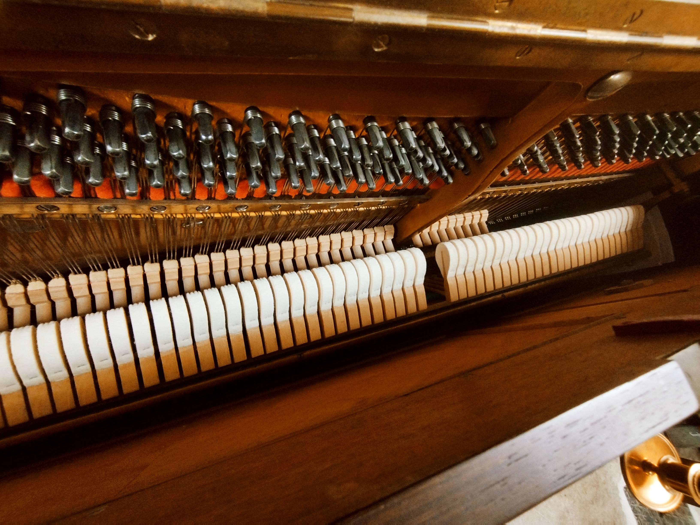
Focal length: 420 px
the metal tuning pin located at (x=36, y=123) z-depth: 197 mm
